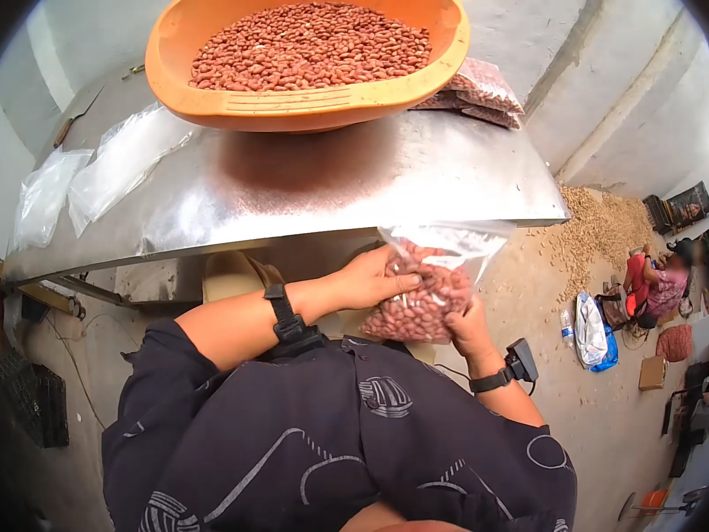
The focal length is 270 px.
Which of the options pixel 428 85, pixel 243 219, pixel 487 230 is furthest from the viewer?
pixel 243 219

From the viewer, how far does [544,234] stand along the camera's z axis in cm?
147.7

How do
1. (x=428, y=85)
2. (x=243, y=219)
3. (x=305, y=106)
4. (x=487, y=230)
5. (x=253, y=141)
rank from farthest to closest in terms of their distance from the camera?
(x=253, y=141) → (x=243, y=219) → (x=487, y=230) → (x=428, y=85) → (x=305, y=106)

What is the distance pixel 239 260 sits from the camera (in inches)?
20.37

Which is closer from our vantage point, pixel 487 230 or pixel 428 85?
pixel 428 85

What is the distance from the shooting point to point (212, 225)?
0.344 m

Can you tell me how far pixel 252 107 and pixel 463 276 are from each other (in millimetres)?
312

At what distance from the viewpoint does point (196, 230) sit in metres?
0.339

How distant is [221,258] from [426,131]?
475mm

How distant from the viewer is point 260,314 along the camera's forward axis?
0.922 ft

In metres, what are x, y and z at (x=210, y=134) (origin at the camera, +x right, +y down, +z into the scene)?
(-0.257, -0.234, 0.393)

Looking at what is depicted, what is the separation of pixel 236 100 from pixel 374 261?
9.51 inches

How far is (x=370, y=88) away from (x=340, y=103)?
0.039m

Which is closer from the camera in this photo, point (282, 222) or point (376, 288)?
point (376, 288)

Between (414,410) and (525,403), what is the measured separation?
0.244m

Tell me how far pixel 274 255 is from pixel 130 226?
700 mm

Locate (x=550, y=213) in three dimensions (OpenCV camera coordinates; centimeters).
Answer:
(39.6, -10.7, 43.8)

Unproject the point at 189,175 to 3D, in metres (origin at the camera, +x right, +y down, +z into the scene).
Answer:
(-0.269, -0.147, 0.366)

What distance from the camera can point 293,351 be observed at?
33.0 centimetres

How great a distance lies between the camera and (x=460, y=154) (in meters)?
0.444

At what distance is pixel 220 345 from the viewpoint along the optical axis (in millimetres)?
252

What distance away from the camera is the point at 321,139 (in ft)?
1.356
